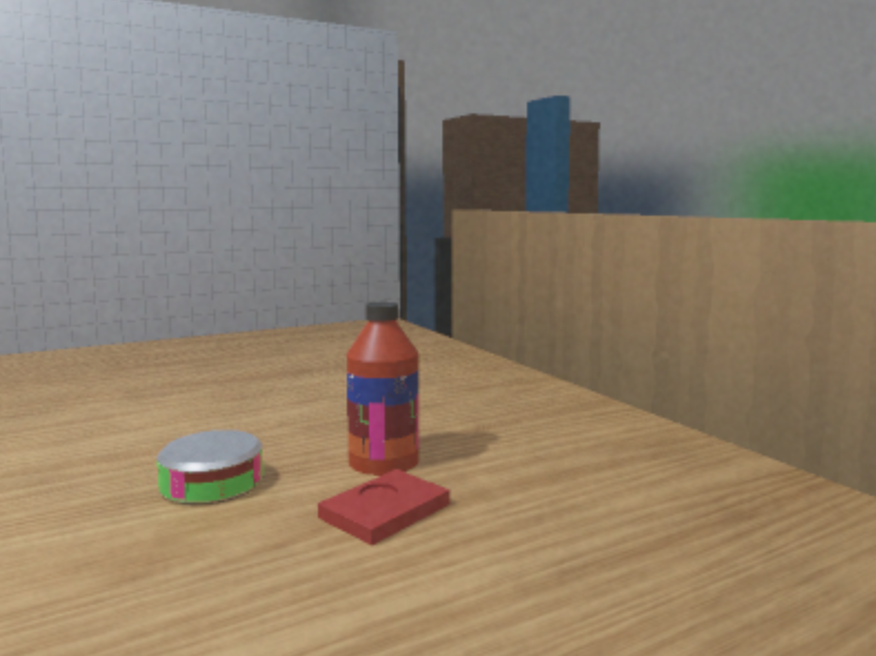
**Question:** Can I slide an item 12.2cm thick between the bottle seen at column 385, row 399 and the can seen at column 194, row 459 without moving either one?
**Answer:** no

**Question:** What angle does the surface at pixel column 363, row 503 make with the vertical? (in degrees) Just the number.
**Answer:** 84

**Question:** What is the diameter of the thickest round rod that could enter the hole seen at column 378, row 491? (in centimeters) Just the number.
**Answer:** 3.1

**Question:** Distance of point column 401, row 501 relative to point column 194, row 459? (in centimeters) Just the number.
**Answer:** 17.3

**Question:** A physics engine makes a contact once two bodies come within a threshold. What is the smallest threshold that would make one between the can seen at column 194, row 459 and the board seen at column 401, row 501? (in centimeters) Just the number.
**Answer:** 7.5

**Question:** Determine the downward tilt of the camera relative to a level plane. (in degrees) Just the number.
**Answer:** 11

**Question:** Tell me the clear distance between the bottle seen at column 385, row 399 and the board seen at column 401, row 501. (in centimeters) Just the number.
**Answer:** 1.7

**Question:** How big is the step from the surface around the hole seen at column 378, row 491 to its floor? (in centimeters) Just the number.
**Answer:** 0.4

